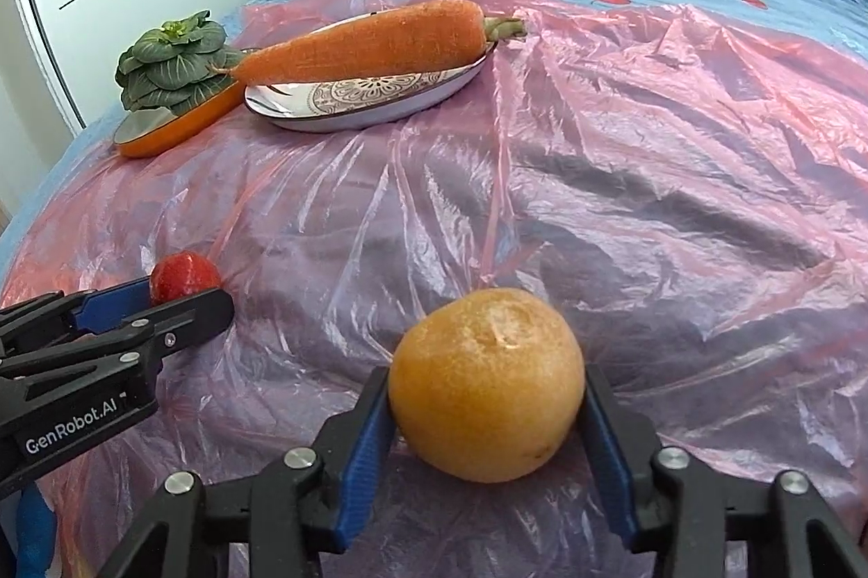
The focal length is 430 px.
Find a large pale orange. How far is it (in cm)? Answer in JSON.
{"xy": [488, 374], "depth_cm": 8.7}
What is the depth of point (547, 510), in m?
0.098
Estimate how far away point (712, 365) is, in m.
0.112
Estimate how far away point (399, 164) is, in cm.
19.0
